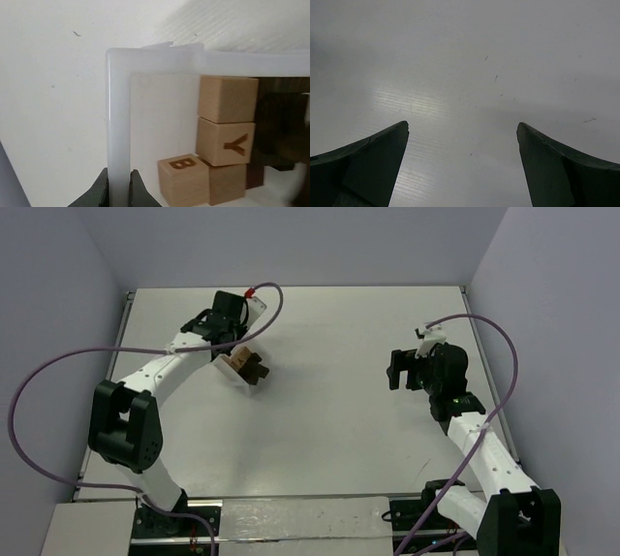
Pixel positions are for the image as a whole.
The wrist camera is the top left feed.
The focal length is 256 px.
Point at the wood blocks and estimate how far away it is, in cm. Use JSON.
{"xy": [228, 140], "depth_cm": 18.9}
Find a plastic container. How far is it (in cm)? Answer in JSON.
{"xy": [119, 114], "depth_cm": 10.8}
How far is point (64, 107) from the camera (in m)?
0.350
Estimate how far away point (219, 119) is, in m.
0.183
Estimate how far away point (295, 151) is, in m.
0.176
